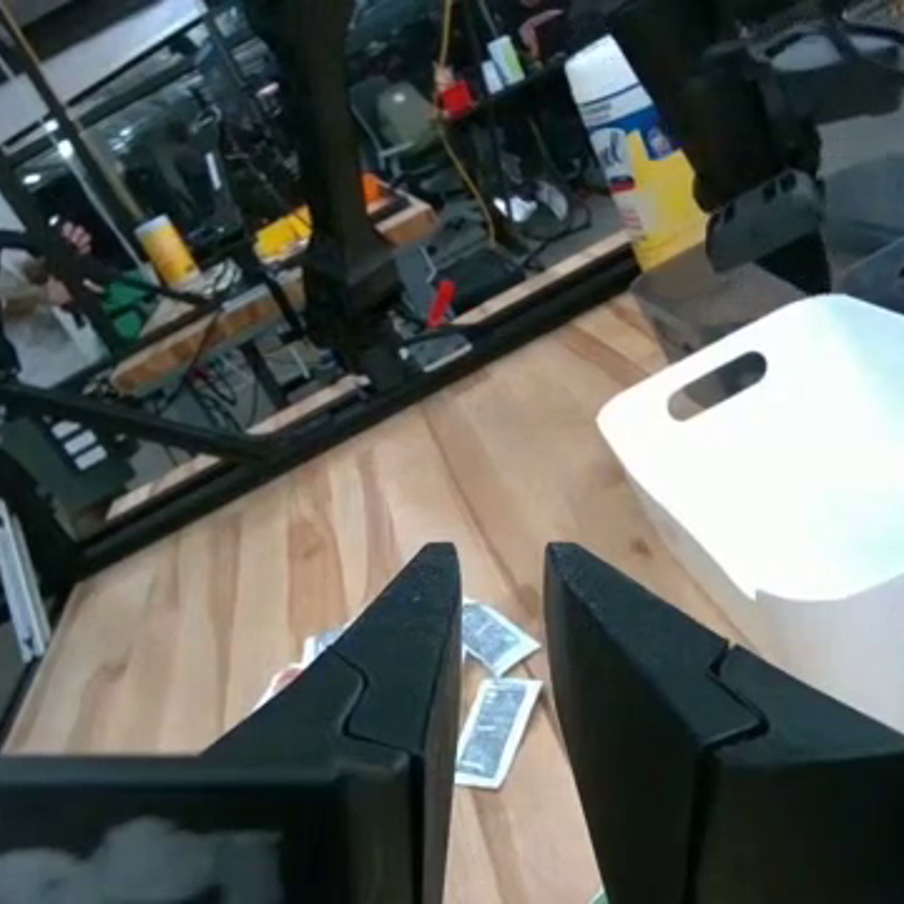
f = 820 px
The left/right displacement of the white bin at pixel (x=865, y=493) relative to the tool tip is 19 cm to the right.
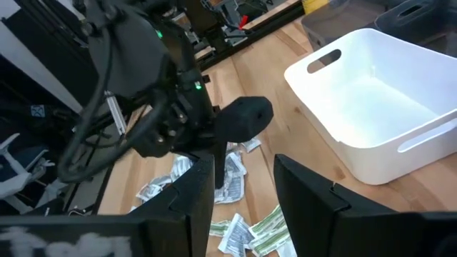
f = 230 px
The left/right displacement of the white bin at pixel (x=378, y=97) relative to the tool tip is 21 cm to the right.
